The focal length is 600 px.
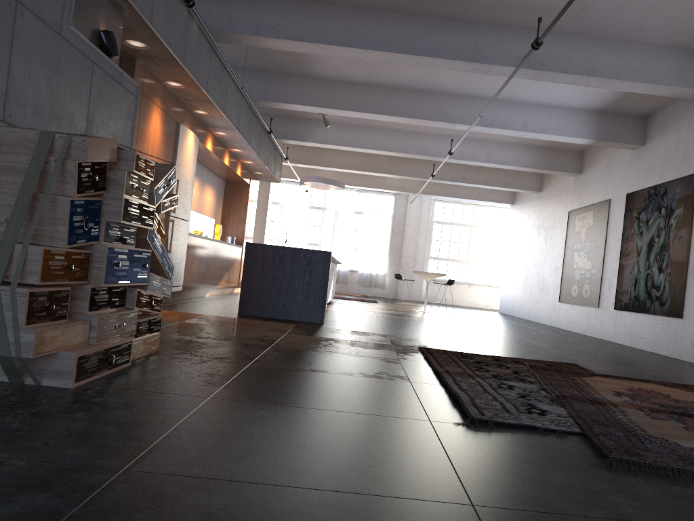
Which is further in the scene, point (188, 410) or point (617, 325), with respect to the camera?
point (617, 325)

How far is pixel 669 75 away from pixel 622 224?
12.7ft

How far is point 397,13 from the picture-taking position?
7424mm

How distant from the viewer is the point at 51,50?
384 centimetres

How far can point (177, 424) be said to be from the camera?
2445 mm

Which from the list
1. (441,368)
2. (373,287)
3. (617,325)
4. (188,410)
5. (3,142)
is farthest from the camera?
(373,287)

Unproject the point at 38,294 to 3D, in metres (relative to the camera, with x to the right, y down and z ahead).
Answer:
(-1.51, 0.10, 2.71)

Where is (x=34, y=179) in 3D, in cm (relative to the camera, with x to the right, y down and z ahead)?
(-159, -44, 283)

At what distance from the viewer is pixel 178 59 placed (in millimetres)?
6254

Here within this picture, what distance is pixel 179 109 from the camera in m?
8.01

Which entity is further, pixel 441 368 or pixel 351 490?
pixel 441 368

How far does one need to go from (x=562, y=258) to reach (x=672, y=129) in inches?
193

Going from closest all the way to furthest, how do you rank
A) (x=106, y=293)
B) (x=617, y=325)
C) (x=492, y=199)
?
(x=106, y=293)
(x=617, y=325)
(x=492, y=199)

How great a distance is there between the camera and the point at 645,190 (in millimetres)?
10197

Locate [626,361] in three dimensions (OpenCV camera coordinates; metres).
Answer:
(3.09, 1.07, 7.30)

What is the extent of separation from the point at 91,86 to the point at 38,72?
723mm

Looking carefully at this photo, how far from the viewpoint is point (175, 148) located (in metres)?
7.99

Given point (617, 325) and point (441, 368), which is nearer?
point (441, 368)

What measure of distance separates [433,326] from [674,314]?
357cm

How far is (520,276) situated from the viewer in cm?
1740

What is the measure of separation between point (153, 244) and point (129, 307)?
0.48 metres

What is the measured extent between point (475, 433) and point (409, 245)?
1885cm

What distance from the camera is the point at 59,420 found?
2.32 meters
